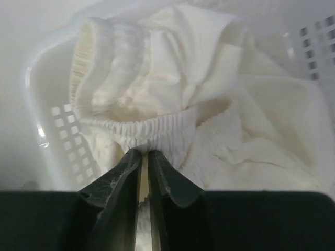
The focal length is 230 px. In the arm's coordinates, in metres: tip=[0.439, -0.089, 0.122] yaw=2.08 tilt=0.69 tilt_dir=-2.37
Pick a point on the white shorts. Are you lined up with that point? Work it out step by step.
White shorts: pixel (164, 100)
Going straight down, the gripper lands at: (144, 152)
Gap right in the picture ≈ 0.012 m
Gap up in the picture ≈ 0.034 m
Picture right, in the arm's axes = (cos(yaw), sin(yaw)) = (cos(2.08), sin(2.08)) = (-0.487, 0.873)
Picture up, in the arm's axes = (-sin(yaw), cos(yaw)) = (-0.873, -0.487)
Move = gap right × picture right + gap up × picture up = 0.012 × (-0.487, 0.873) + 0.034 × (-0.873, -0.487) = (-0.036, -0.006) m
Goal = tip + move = (0.439, -0.089) + (-0.036, -0.006) = (0.403, -0.095) m
Length of the move = √((-0.036)² + (-0.006)²) = 0.036 m
Lined up (within 0.02 m)? 0.036 ≥ 0.02, so no
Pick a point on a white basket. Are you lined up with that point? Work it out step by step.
White basket: pixel (331, 57)
Going straight down, the gripper lands at: (144, 152)
Gap right in the picture ≈ 0.151 m
Gap up in the picture ≈ 0.067 m
Picture right, in the arm's axes = (cos(yaw), sin(yaw)) = (cos(2.08), sin(2.08)) = (-0.487, 0.873)
Picture up, in the arm's axes = (-sin(yaw), cos(yaw)) = (-0.873, -0.487)
Move = gap right × picture right + gap up × picture up = 0.151 × (-0.487, 0.873) + 0.067 × (-0.873, -0.487) = (-0.132, 0.099) m
Goal = tip + move = (0.439, -0.089) + (-0.132, 0.099) = (0.307, 0.010) m
Length of the move = √((-0.132)² + 0.099²) = 0.165 m
Lined up (within 0.02 m)? 0.165 ≥ 0.02, so no
